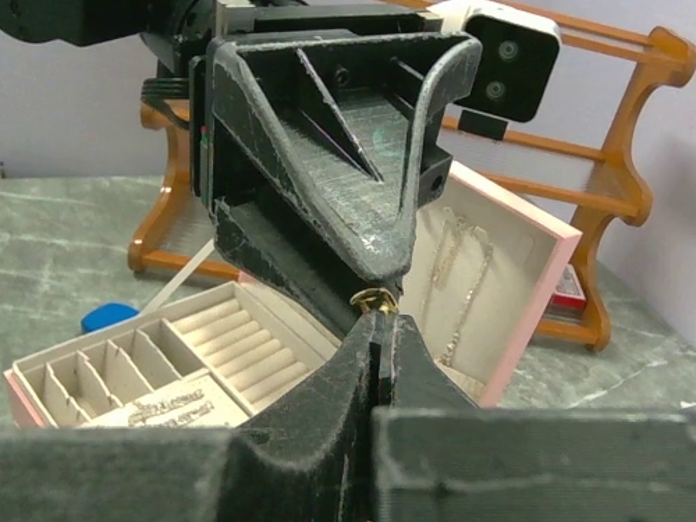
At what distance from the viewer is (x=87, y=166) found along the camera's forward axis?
0.77m

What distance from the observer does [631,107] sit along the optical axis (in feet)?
2.02

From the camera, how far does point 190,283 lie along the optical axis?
2.030ft

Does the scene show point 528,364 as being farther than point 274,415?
Yes

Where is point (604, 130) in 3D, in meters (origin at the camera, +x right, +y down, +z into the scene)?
(0.345, -0.175, 0.775)

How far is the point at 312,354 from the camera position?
1.473 feet

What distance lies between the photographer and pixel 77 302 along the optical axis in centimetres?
57.5

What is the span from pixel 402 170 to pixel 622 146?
0.55 m

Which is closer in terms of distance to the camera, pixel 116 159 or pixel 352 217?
pixel 352 217

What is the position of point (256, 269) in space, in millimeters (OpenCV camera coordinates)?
(-27, 2, 186)

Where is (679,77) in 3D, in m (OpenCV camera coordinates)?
(0.312, -0.173, 0.534)

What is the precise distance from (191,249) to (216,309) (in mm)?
182

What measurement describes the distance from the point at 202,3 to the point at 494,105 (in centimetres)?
12.5

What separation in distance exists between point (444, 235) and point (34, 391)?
0.28 meters

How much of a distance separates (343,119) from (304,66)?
2.0 cm

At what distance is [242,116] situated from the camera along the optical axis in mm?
167

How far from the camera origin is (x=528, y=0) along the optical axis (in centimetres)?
84.9

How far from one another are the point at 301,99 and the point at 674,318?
67.1cm

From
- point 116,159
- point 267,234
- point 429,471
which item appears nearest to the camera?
point 429,471

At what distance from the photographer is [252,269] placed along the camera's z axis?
18.8 cm

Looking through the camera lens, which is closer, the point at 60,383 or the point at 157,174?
the point at 60,383

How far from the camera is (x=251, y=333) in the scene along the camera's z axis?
0.47m

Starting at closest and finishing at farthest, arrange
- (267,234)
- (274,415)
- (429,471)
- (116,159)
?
(429,471) → (274,415) → (267,234) → (116,159)
